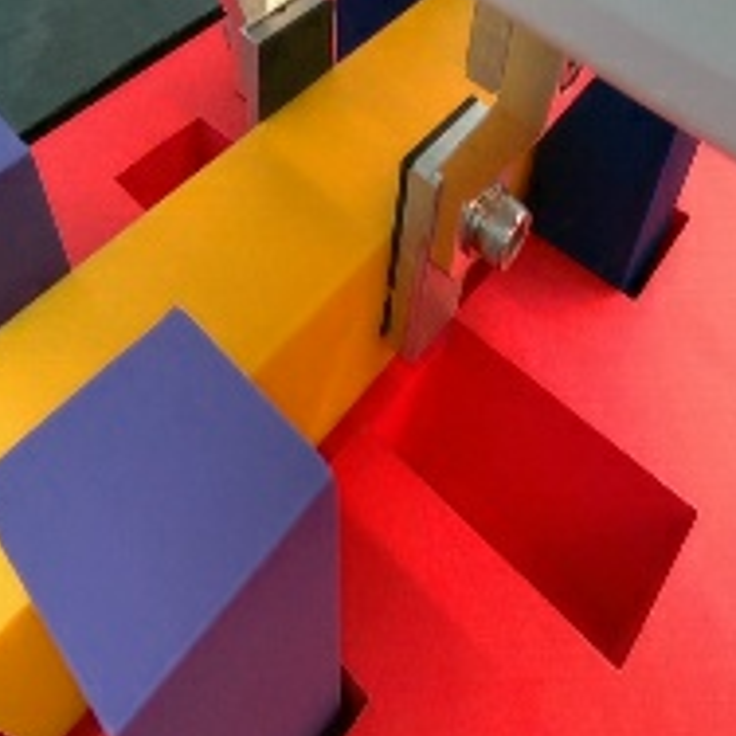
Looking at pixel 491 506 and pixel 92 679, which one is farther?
pixel 491 506

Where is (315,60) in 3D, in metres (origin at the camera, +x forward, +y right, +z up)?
(0.138, -0.012, 0.052)

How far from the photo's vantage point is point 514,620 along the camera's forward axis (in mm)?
118

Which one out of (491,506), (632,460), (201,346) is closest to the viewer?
(201,346)

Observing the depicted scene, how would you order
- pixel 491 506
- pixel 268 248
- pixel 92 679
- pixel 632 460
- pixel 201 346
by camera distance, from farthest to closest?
pixel 491 506 > pixel 632 460 > pixel 268 248 > pixel 201 346 > pixel 92 679

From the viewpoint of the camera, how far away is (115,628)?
0.190 feet

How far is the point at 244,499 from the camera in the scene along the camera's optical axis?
66 mm

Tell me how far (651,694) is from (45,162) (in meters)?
0.193

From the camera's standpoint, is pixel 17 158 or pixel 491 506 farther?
pixel 491 506

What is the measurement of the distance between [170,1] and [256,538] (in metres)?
0.315

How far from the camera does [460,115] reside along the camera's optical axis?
114 millimetres

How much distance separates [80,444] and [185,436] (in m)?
0.012

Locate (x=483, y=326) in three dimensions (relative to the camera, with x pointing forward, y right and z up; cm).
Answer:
(15.6, 2.8, 0.8)

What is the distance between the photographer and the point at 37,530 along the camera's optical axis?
62 mm

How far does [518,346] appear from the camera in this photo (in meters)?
0.153

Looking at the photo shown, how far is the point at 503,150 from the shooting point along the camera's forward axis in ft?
0.359

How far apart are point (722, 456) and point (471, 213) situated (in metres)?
0.073

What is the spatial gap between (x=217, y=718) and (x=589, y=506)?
0.109 m

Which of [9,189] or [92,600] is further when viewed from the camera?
[9,189]

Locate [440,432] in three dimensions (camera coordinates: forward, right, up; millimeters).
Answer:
(177, 20, -14)

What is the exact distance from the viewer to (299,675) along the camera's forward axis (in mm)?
86

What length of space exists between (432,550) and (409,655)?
0.057 ft

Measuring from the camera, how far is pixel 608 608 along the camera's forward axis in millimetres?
162
